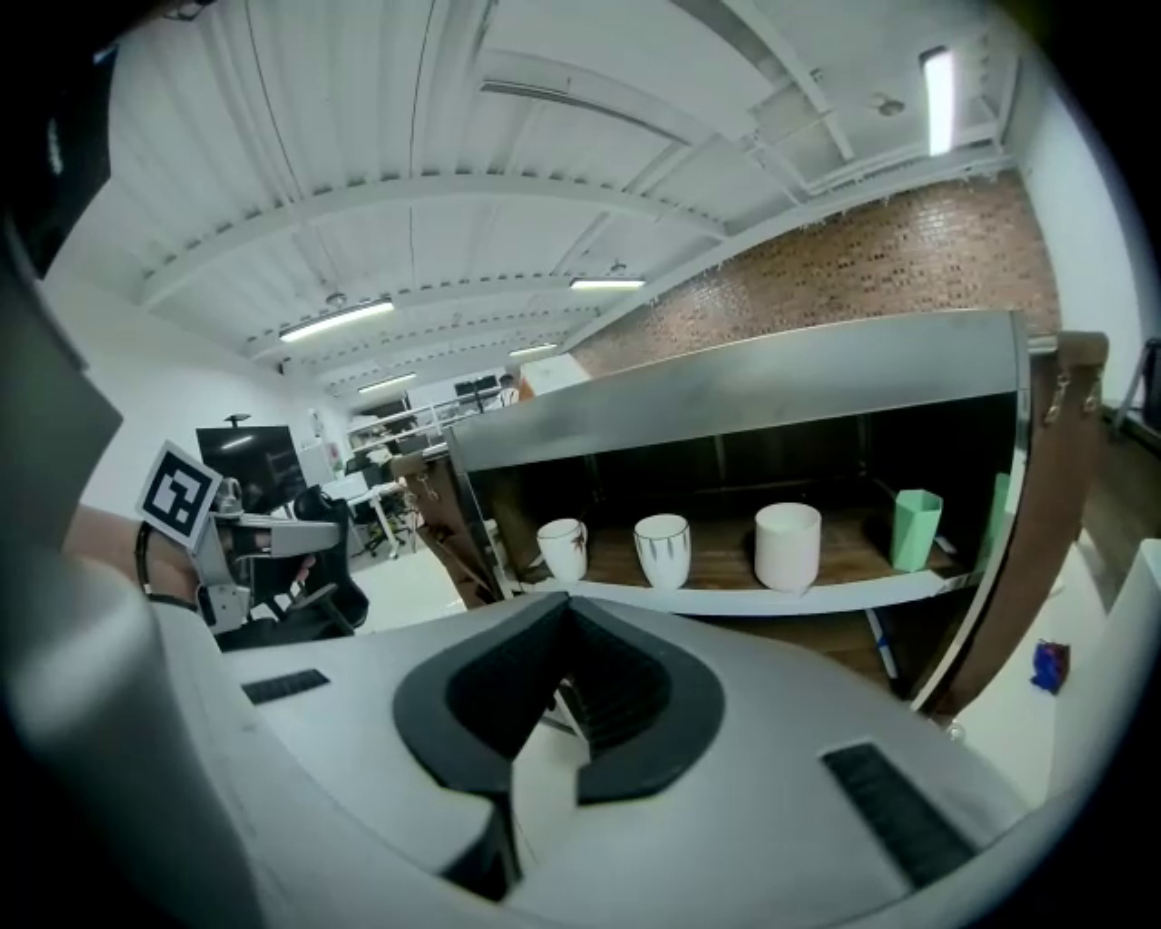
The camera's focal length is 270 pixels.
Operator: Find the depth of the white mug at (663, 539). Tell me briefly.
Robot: About 33.9 centimetres.
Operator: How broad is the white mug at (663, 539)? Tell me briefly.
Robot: 7.2 centimetres wide.
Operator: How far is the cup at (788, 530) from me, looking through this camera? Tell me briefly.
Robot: Somewhere near 27.3 centimetres.
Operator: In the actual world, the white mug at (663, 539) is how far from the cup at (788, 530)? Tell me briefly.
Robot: 15.5 centimetres or so.
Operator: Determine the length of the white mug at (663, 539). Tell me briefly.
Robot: I'd put the white mug at (663, 539) at 10.8 centimetres.
